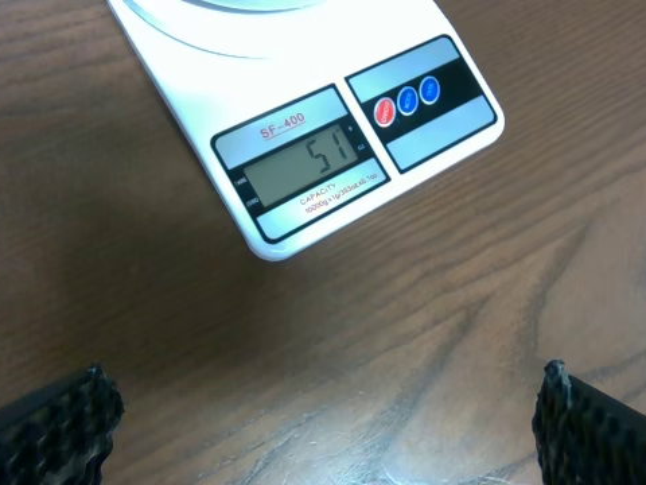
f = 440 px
L/R offset from the fingertips to the display at (322, 154): left 0.3 cm
Wrist image vertical direction from the tool axis for the display at (322, 154): up
tool-frame up/down offset to the scale at (331, 101): up 4.1 cm
